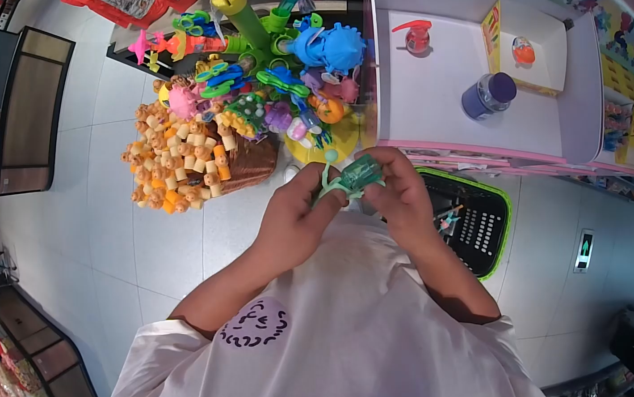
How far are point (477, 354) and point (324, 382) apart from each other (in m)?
0.158

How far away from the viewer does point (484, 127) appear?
44.0 centimetres

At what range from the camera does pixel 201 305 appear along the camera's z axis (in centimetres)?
31.2

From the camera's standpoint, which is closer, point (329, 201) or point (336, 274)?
point (329, 201)

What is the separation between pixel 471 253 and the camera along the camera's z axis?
1.068 metres

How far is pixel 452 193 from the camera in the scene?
1252 mm

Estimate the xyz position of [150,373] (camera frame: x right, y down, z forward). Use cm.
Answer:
(-17.8, 18.7, 21.1)

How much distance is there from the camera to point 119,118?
4.988ft

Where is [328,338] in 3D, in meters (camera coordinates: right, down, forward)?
(0.012, 0.128, 0.230)

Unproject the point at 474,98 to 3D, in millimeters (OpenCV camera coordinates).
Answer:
(265, -169, 386)

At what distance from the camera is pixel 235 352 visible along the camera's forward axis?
20.8 cm

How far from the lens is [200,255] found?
1504 mm

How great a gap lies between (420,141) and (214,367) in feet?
1.497

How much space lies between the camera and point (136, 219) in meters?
1.533

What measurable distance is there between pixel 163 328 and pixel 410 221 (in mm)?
349

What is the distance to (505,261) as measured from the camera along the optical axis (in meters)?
1.247

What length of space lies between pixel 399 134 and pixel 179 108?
1.197 ft

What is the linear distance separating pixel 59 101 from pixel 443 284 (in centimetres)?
304.1

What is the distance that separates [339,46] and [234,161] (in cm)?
63.0
